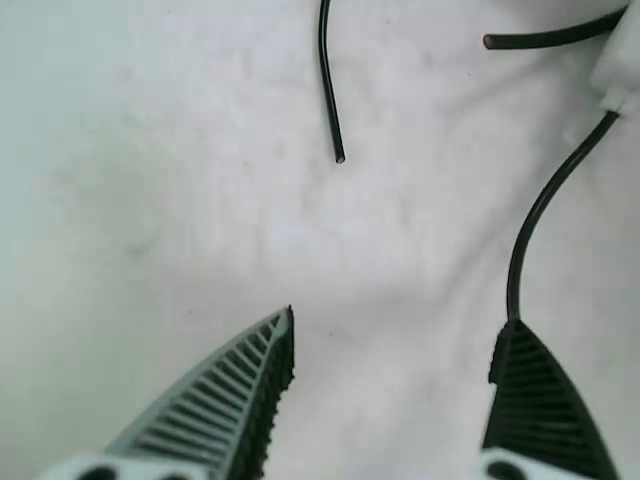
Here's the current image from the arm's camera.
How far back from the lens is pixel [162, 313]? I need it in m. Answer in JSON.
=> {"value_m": 0.179}
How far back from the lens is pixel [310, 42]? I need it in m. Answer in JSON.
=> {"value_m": 0.175}
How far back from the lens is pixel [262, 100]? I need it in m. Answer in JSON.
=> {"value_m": 0.177}
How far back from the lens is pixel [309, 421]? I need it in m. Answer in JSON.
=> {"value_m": 0.161}
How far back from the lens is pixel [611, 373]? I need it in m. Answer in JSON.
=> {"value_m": 0.140}
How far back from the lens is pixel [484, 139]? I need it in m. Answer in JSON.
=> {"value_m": 0.156}
